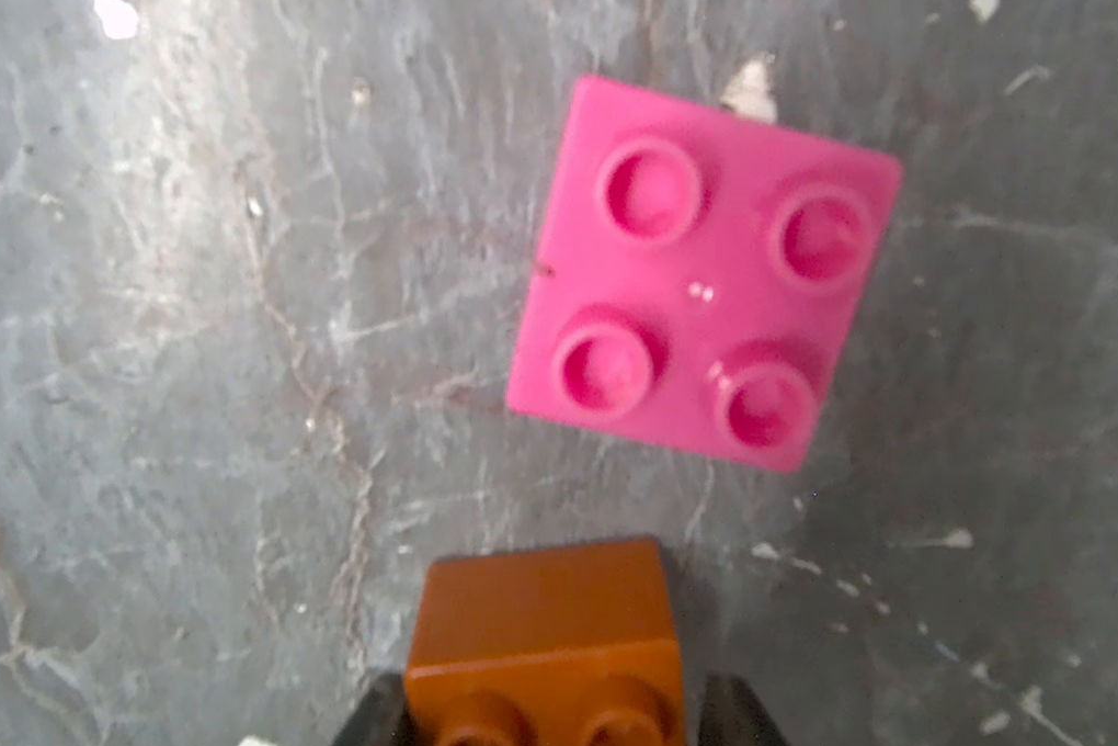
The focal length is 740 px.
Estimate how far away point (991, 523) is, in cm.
10.3
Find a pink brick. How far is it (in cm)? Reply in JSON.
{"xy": [714, 224], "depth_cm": 7.0}
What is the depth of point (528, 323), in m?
0.072
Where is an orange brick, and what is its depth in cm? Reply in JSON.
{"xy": [546, 650], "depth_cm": 8.3}
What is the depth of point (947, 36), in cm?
8.4
